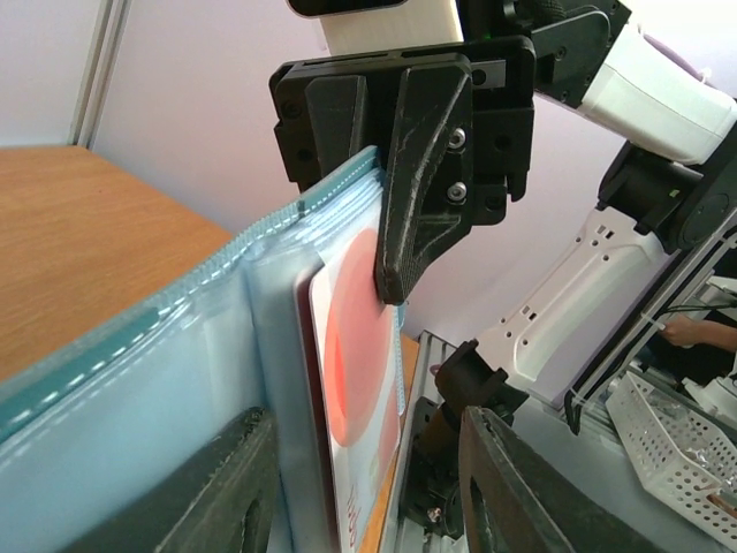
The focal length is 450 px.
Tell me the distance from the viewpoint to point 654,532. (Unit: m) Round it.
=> 0.62 m
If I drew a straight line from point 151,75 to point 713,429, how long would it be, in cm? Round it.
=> 122 cm
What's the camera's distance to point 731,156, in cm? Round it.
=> 36 cm
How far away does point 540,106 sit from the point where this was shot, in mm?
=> 674 mm
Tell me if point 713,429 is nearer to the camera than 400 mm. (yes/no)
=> No
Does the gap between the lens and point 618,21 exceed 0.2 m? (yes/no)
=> Yes
